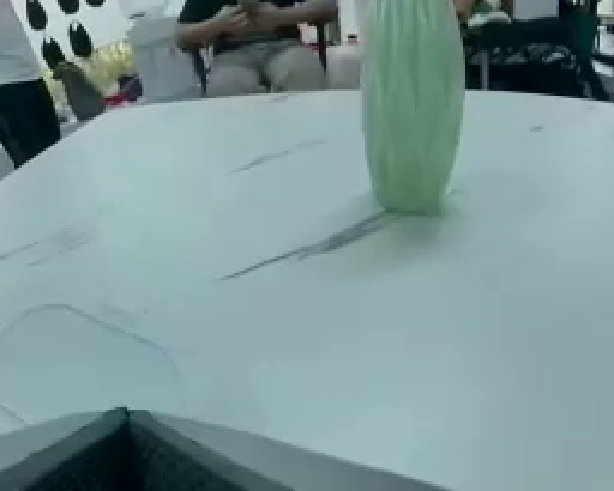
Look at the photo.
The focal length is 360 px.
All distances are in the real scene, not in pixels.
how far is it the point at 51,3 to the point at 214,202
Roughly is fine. It's about 247 centimeters.
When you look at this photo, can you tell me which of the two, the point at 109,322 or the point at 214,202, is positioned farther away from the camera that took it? The more distant is the point at 214,202.
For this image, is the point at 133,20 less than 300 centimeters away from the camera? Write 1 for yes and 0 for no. 1
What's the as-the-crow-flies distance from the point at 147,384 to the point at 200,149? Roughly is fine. It comes to 26 centimeters.
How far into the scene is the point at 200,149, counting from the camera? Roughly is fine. It's about 35 centimeters away.
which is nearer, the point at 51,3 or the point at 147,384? Pretty sure it's the point at 147,384.
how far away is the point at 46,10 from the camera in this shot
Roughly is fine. I'd say 162 centimeters.
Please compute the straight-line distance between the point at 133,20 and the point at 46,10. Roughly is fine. ~77 centimeters
